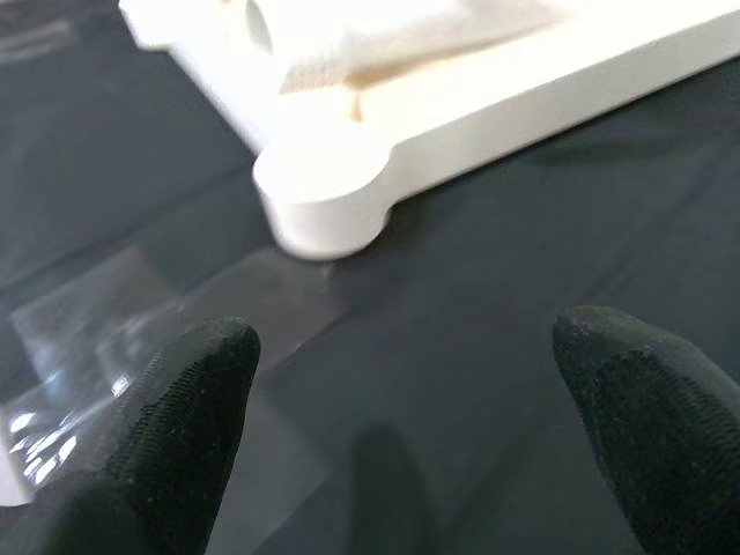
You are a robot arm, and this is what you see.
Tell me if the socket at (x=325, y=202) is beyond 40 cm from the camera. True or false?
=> False.
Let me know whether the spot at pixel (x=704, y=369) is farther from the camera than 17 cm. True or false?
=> False.
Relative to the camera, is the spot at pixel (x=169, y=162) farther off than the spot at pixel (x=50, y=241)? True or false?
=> True.
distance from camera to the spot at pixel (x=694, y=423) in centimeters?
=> Approx. 6.3 cm.
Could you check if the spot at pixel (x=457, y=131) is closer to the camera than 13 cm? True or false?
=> False.
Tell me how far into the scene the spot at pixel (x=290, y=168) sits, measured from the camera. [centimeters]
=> Approx. 19.5 cm.
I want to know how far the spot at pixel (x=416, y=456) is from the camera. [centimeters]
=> Approx. 14.6 cm.
